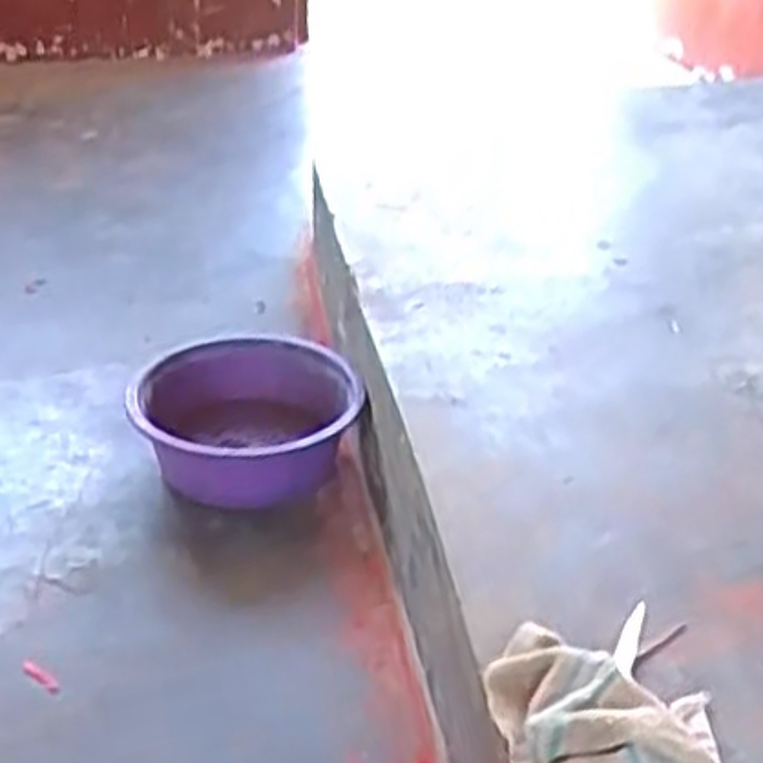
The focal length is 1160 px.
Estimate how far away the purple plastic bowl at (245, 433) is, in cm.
142.5
